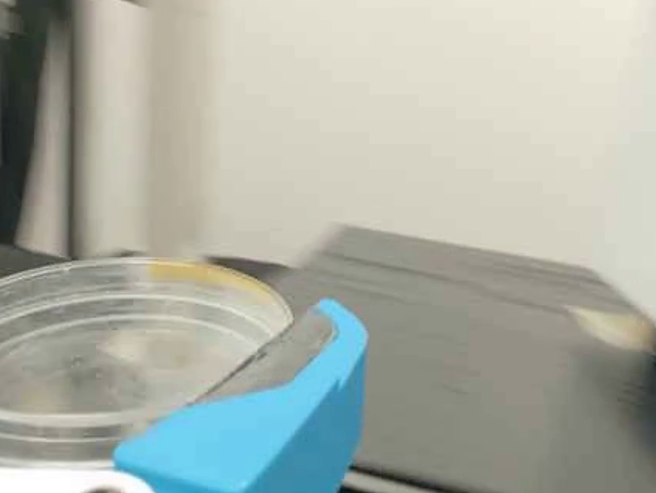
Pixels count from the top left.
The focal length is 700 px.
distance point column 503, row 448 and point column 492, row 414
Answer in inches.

roughly 1.5 in

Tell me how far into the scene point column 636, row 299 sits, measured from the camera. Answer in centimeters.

roughly 50.5 cm

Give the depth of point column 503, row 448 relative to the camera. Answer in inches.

roughly 14.2 in

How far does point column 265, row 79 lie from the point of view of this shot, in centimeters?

roughly 104.5 cm

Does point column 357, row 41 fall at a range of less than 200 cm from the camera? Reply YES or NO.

YES

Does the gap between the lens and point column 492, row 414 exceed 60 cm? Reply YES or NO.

NO

